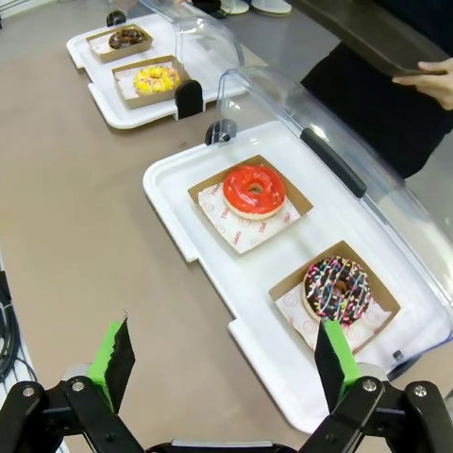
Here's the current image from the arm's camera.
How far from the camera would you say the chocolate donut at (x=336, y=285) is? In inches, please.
It's about 16.7 in away.
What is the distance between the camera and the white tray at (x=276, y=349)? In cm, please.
40.7 cm, roughly.
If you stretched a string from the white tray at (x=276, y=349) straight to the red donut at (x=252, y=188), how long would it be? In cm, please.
Close to 24.1 cm.
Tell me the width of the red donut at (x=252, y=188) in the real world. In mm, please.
About 92 mm, judging by the image.
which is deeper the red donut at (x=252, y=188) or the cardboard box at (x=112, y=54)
The cardboard box is deeper.
